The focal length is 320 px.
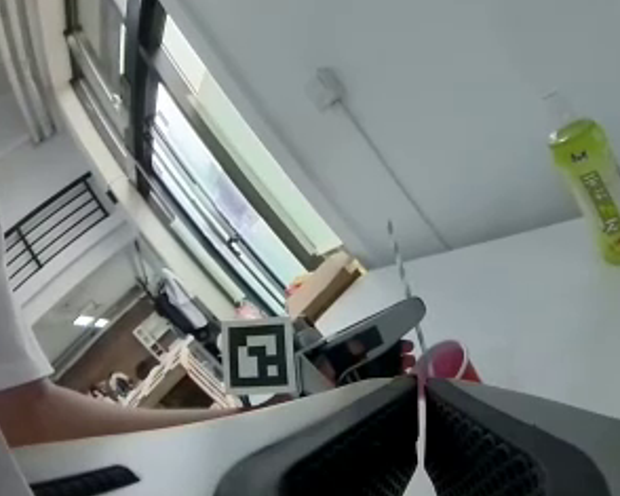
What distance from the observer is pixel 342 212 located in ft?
3.130

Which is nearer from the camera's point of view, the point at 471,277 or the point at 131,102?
the point at 471,277

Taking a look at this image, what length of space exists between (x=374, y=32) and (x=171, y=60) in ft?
5.367

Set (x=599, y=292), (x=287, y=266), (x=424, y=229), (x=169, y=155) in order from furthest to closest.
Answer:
(x=169, y=155) > (x=287, y=266) > (x=424, y=229) > (x=599, y=292)

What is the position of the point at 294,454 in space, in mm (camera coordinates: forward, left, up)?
(70, 6, -47)

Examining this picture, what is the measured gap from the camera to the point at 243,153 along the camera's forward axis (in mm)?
1701

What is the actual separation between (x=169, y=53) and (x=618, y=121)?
6.959 ft

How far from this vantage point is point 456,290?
1.690 feet

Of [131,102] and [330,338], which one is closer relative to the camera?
[330,338]

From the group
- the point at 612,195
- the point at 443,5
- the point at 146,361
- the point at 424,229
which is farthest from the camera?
the point at 146,361

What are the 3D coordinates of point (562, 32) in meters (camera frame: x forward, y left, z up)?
(0.325, -0.368, 0.343)

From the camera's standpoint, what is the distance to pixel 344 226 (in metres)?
0.986

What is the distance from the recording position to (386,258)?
0.946 meters

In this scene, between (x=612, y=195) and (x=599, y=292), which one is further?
(x=599, y=292)

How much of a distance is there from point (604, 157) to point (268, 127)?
88.9 centimetres

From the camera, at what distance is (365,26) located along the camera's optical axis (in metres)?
0.569

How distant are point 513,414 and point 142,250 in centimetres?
424.2

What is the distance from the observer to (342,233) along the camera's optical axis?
1010 mm

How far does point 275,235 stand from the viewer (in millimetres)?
1908

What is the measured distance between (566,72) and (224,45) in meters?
0.919

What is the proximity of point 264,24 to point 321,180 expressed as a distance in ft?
1.485

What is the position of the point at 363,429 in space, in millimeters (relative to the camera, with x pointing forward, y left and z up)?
(80, -12, -48)

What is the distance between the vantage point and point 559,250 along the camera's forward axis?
1.181 feet
